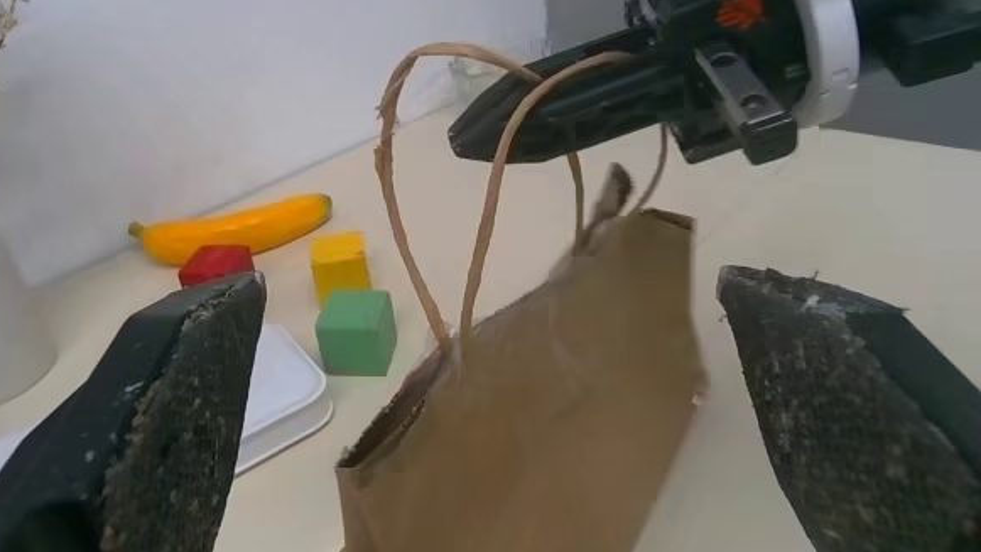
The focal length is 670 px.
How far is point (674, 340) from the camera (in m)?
0.324
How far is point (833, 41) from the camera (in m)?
0.187
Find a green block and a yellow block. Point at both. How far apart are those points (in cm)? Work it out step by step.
Green block: pixel (357, 323), depth ≈ 41.7 cm
Yellow block: pixel (336, 255), depth ≈ 49.1 cm
Gap in the image plane ≈ 4.7 cm
Depth gap = 49.1 − 41.7 = 7.4 cm
Distance = √(gap in the image plane² + depth gap²) = √(4.7² + 7.4²) = 8.8 cm
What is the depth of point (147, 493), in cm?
6.4
